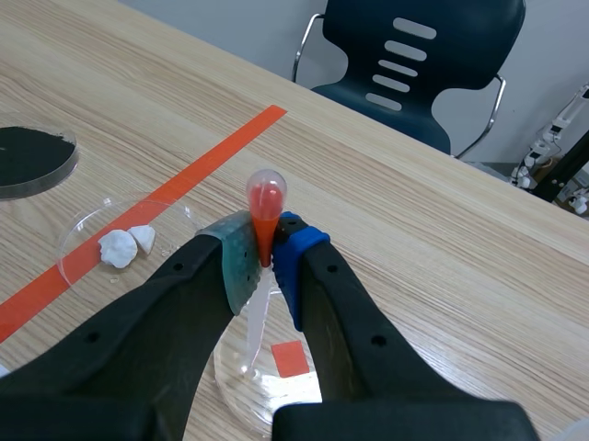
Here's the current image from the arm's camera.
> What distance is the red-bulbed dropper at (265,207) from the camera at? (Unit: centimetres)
Around 9.8cm.
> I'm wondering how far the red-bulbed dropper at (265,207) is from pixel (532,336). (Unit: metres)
Around 0.268m.
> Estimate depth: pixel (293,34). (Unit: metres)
Around 0.998m.
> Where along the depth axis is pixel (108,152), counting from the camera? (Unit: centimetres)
Around 30.0cm.
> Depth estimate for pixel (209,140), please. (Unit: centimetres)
Around 33.8cm.
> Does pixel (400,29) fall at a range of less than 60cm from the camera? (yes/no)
No.
